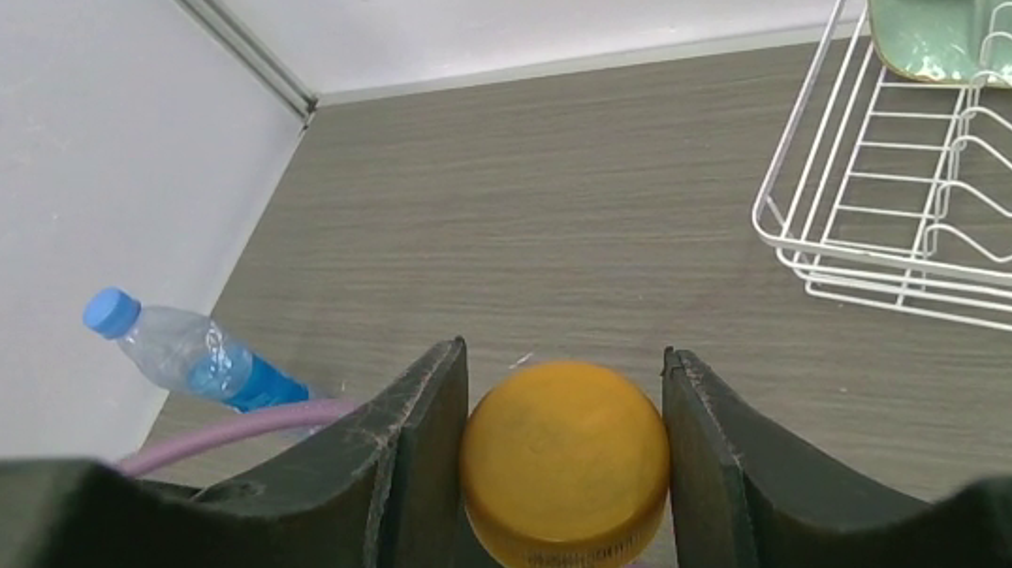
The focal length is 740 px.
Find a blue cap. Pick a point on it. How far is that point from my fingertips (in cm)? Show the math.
Where the fingertips would meet: at (568, 366), depth ~ 14.9 cm
Blue cap: at (113, 311), depth ~ 50.8 cm
Ahead = object depth - fingertip depth = 50.8 - 14.9 = 35.9 cm
Right of the fingertips ~ -32.3 cm
Down from the fingertips ~ 0.6 cm
Straight-line distance = sqrt(ahead**2 + right**2 + down**2) = sqrt(35.9**2 + (-32.3)**2 + 0.6**2) = 48.3 cm
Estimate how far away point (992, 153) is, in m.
0.52
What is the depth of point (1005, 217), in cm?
49.5
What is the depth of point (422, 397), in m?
0.11
